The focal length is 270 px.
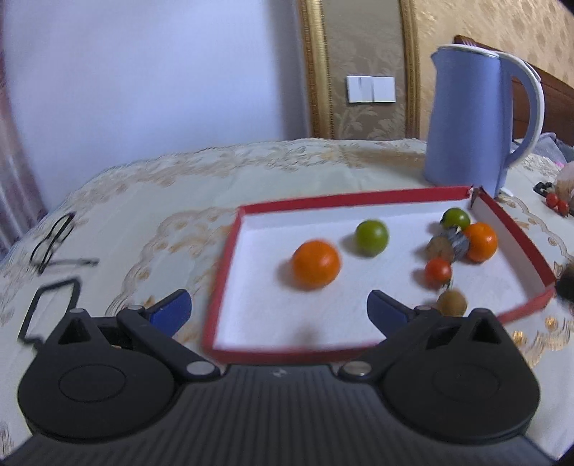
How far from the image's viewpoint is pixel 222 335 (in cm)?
19.2

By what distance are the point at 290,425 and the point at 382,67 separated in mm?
940

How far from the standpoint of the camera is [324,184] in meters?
0.41

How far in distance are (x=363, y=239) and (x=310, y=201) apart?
8.4cm

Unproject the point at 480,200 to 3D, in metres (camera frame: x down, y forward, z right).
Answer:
(-0.035, 0.279, 0.265)

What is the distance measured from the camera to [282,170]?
46.7cm

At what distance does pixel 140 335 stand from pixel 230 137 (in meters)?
0.90

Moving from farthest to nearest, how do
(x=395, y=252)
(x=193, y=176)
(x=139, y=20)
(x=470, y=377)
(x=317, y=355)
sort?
(x=139, y=20) → (x=193, y=176) → (x=395, y=252) → (x=317, y=355) → (x=470, y=377)

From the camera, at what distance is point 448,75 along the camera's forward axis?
0.28 metres

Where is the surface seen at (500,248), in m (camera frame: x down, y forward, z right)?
(0.025, 0.231, 0.256)

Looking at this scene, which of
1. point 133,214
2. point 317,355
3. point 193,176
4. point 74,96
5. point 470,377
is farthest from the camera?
point 74,96

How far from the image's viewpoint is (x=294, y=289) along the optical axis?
0.780 feet

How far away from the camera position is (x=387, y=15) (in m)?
0.62

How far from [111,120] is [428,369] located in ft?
3.51

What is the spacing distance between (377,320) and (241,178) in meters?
0.38

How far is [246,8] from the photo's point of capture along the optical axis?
0.65 meters

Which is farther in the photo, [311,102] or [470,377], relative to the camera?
[311,102]

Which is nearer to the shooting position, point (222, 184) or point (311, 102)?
point (222, 184)

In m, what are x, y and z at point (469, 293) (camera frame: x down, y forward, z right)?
(0.062, 0.199, 0.177)

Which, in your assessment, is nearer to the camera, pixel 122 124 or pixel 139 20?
pixel 139 20

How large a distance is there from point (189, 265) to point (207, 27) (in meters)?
0.81

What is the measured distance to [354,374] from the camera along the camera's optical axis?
0.06 m

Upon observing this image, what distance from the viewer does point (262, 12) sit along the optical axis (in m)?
0.66
